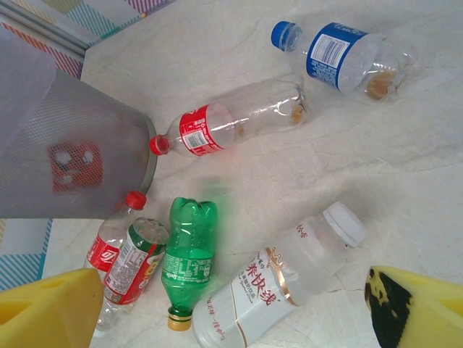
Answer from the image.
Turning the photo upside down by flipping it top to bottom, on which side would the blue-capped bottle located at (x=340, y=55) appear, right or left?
Right

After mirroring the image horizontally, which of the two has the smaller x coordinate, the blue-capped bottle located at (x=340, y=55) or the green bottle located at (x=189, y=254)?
The blue-capped bottle

